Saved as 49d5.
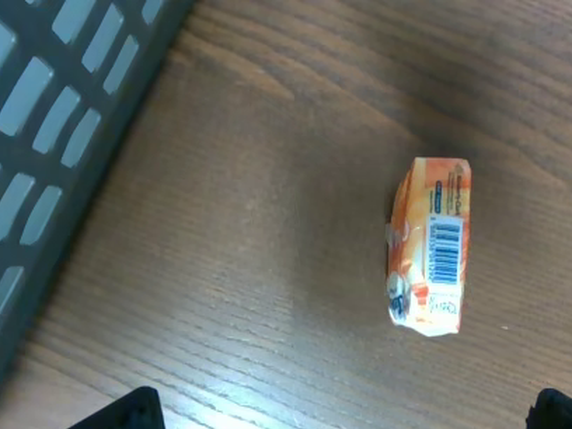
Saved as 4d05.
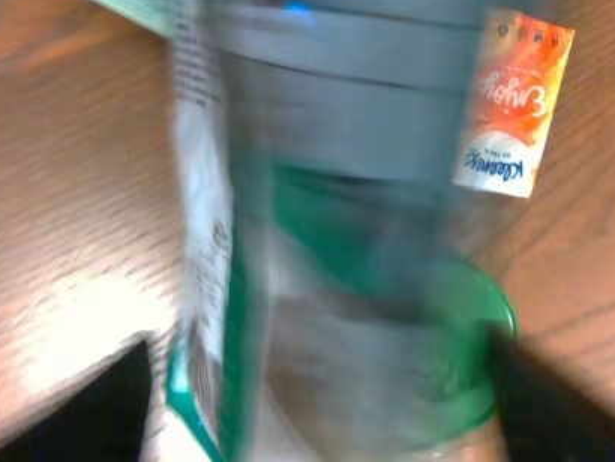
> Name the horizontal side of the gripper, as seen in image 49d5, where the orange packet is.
right
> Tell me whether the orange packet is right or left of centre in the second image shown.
right
